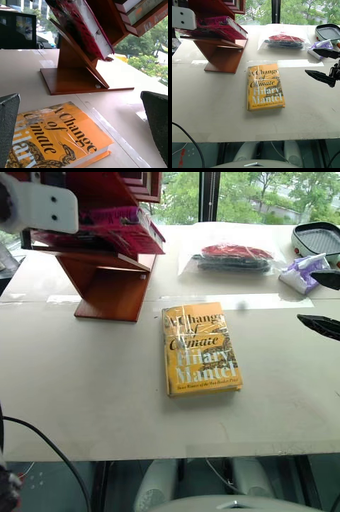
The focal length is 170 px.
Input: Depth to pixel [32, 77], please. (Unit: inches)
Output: approximately 20.6in
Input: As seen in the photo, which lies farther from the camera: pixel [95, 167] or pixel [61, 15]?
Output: pixel [61, 15]
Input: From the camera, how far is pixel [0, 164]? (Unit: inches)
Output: approximately 2.7in
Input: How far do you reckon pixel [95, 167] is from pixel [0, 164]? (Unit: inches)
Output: approximately 9.7in
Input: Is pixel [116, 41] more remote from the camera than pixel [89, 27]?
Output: yes
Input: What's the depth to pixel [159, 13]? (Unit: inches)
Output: approximately 15.6in
